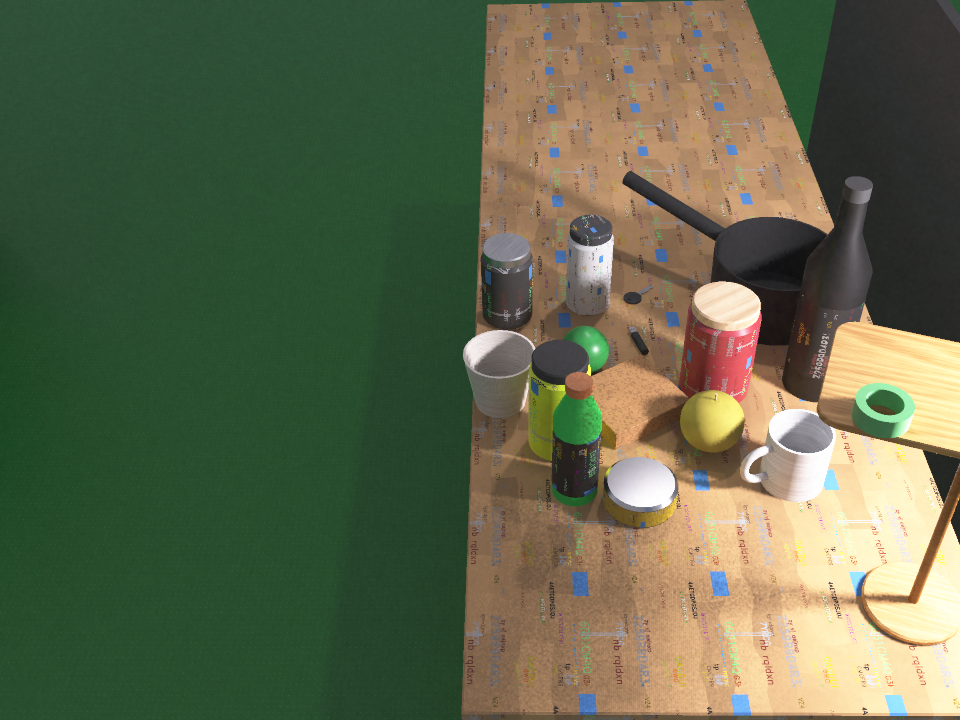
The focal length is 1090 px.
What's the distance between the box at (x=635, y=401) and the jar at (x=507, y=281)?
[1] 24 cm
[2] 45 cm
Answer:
1
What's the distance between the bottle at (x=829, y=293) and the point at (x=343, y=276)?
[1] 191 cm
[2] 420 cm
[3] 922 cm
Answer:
1
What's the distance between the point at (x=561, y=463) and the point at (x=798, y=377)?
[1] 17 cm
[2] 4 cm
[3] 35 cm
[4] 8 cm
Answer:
3
